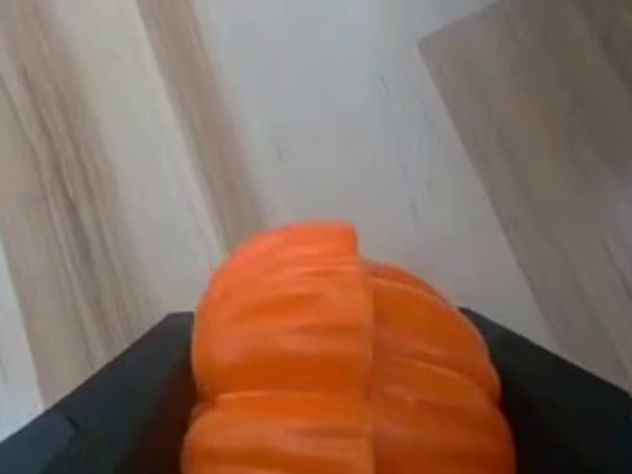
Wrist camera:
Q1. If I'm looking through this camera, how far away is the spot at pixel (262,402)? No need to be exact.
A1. It's about 0.07 meters away.

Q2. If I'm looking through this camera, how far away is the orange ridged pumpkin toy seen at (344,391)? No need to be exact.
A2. It's about 0.07 meters away.

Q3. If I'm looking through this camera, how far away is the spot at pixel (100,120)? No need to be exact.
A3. It's about 0.14 meters away.

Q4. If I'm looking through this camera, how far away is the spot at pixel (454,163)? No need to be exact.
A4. It's about 0.12 meters away.

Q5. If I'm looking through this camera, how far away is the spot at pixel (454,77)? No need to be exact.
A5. It's about 0.12 meters away.

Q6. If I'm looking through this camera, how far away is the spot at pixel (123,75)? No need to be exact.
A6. It's about 0.14 meters away.

